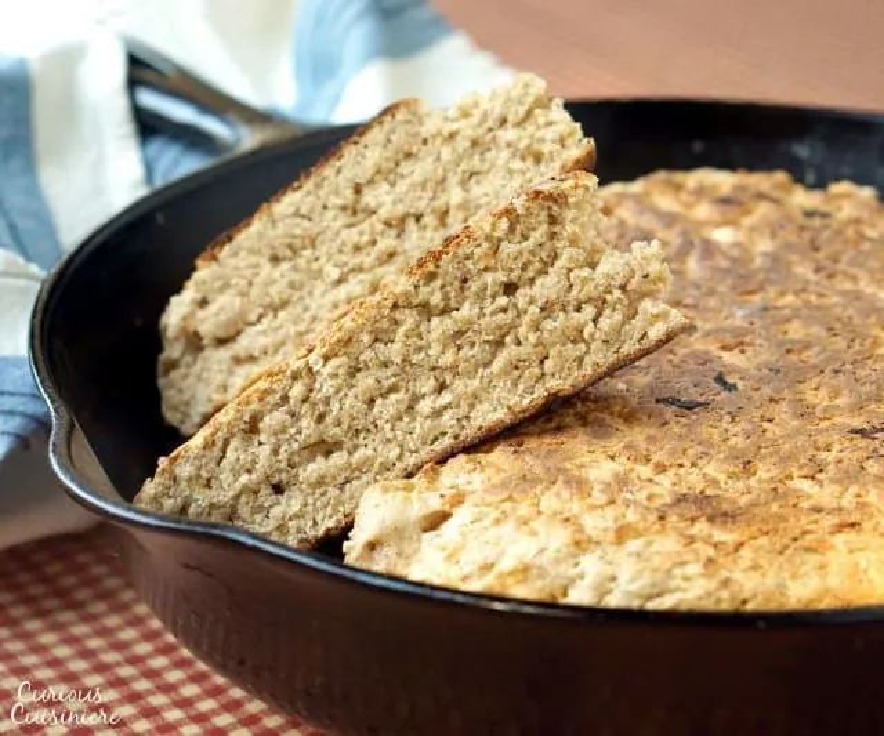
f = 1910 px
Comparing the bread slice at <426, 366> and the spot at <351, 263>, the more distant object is the spot at <351, 263>.
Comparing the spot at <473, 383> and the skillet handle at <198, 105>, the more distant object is the skillet handle at <198, 105>.
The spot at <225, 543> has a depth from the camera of 32.3 cm.
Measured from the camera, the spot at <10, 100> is 59.2 cm away.
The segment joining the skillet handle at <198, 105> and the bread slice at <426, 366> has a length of 22.5 cm.
